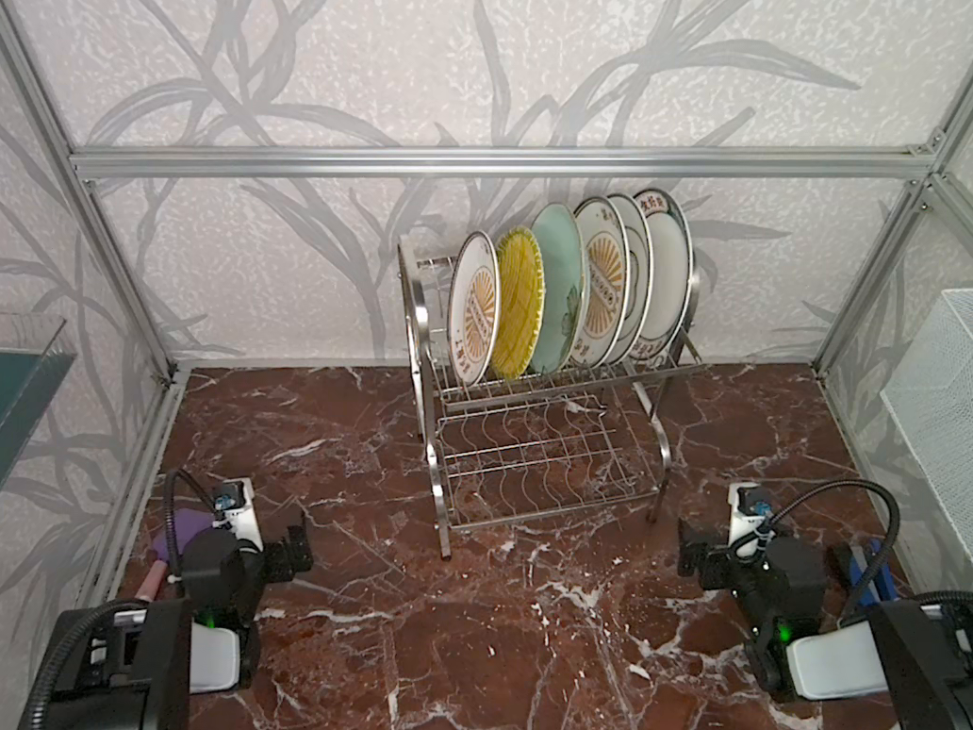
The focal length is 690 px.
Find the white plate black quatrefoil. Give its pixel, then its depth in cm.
(631, 213), 75.3 cm
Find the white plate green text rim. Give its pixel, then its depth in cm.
(671, 290), 79.5 cm
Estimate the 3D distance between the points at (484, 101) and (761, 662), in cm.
76.6
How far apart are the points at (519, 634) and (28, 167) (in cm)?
89.1
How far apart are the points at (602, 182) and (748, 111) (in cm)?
21.0
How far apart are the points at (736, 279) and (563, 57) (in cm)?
48.5
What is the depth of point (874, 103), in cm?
93.0
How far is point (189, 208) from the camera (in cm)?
104.1
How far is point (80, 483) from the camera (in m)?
1.033
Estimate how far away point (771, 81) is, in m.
0.914
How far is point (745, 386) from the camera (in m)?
1.219
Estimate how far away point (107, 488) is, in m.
1.107
